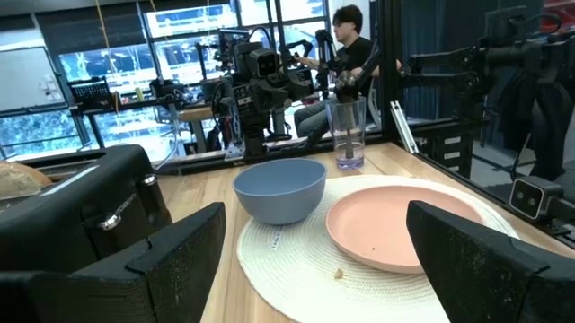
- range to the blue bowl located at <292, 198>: 41.0 cm.
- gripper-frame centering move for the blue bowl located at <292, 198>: 0.8 cm left / 12.9 cm down.
